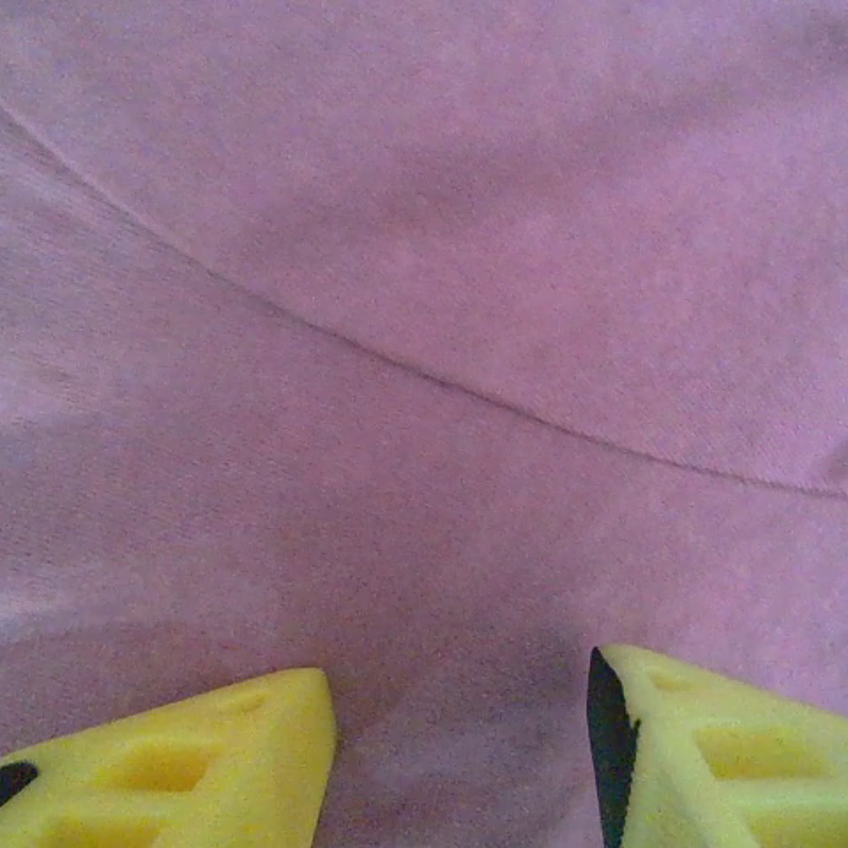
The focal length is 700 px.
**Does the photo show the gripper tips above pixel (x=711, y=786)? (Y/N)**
Y

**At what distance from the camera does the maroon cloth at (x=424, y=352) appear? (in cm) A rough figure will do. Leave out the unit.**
9

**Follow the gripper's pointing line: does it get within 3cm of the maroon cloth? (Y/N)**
N

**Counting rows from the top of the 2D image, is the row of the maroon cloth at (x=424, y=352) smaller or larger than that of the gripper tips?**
smaller

